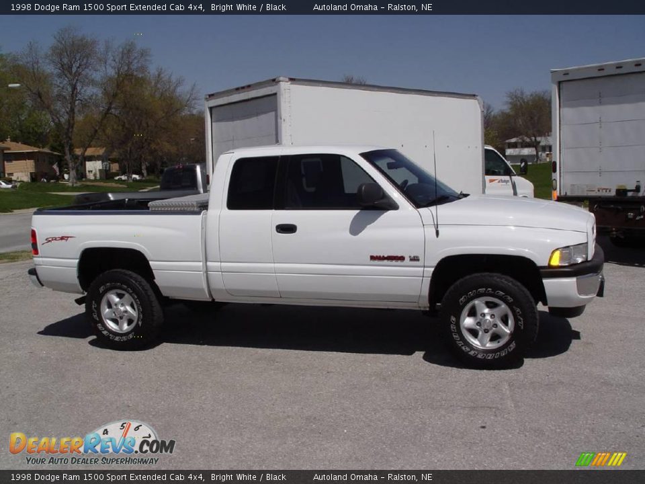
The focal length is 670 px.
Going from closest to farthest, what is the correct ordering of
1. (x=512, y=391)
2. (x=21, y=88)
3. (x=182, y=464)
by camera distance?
(x=182, y=464), (x=512, y=391), (x=21, y=88)

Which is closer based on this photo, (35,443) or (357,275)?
(35,443)

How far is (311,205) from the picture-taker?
6195 millimetres

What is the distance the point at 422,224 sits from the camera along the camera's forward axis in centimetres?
581

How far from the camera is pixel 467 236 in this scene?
5660 mm

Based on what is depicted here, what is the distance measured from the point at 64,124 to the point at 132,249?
54.3 m

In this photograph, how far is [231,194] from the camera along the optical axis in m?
6.42

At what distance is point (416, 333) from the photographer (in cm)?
710

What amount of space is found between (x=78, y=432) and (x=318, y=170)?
305 centimetres

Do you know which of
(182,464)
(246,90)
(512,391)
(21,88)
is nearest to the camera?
(182,464)

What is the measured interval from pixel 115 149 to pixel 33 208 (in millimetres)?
31668

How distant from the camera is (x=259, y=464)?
4.19 metres

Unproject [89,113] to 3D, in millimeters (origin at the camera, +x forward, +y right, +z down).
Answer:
(57938, -20109, -11024)

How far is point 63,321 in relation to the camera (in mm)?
8227

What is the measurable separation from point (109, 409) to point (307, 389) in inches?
61.1

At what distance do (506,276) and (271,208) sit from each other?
86.8 inches

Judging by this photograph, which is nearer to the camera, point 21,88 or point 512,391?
point 512,391

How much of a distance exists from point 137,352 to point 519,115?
78.0 m

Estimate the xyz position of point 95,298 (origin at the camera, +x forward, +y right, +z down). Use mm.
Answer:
(6812, -2296, 575)

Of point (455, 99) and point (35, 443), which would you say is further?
point (455, 99)

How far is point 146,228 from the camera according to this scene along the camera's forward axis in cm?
659

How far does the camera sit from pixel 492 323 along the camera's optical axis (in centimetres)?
571

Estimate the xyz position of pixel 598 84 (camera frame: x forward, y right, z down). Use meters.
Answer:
(11.05, 4.53, -2.59)
